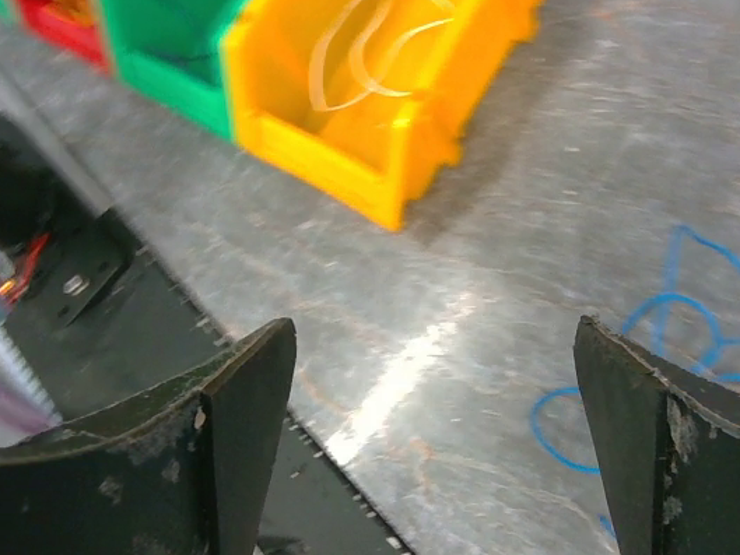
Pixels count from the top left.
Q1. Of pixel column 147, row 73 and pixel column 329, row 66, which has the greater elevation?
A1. pixel column 147, row 73

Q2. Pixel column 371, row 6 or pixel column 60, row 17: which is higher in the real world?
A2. pixel column 60, row 17

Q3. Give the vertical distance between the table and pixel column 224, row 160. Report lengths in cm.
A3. 0.0 cm

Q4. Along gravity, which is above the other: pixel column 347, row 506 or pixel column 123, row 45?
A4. pixel column 123, row 45

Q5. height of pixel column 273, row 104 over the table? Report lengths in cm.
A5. 3.7 cm

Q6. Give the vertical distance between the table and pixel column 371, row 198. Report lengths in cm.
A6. 3.8 cm

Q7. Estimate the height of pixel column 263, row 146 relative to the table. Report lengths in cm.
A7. 3.6 cm

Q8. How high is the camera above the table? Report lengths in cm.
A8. 29.1 cm

